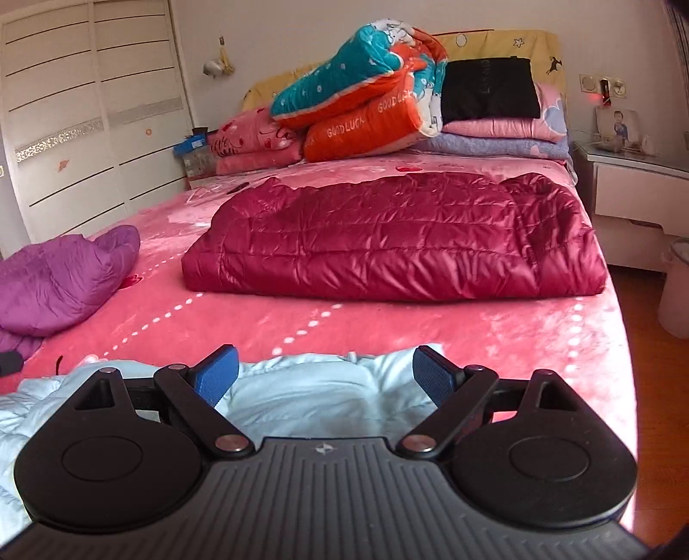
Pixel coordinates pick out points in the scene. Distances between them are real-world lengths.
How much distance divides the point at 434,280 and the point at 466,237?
0.169ft

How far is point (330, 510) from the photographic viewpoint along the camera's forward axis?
4.0cm

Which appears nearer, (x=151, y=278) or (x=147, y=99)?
(x=151, y=278)

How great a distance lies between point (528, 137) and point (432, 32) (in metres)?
0.825

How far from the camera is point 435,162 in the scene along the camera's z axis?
94.2 centimetres

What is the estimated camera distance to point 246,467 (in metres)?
0.049

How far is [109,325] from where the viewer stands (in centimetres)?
34.5

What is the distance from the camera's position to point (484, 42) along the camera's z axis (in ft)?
3.371

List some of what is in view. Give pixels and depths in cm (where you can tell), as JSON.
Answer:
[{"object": "crimson jacket", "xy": [396, 246], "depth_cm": 29.4}, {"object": "pale blue jacket", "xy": [310, 396]}, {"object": "purple jacket", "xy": [65, 280], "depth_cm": 32.8}]

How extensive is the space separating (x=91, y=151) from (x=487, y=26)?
2.631 metres

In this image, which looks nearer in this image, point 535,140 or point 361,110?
point 535,140

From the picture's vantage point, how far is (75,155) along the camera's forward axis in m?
1.630

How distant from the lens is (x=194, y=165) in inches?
90.42

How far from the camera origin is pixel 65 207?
1.650 metres

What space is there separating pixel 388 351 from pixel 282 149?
1314mm

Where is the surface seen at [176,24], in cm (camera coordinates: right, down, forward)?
(-142.9, -229.6, 195.0)

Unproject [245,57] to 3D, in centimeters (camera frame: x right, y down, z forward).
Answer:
(-62.9, -157.2, 183.2)

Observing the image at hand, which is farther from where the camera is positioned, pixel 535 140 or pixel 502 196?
pixel 535 140
